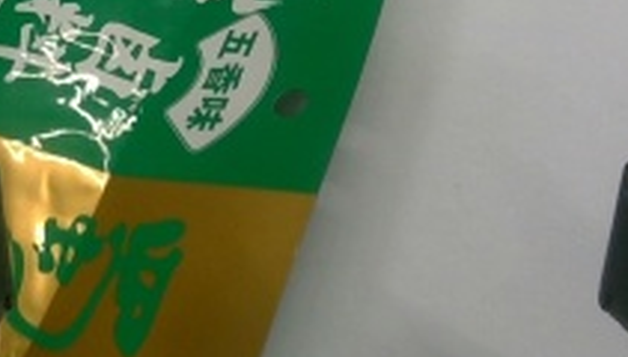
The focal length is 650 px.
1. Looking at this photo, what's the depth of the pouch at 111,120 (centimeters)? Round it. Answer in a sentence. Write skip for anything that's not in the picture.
The camera is 15 cm from the pouch at 111,120.
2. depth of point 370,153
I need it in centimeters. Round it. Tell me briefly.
16 cm from the camera.
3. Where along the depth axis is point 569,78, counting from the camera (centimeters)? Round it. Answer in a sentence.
The depth is 17 cm.
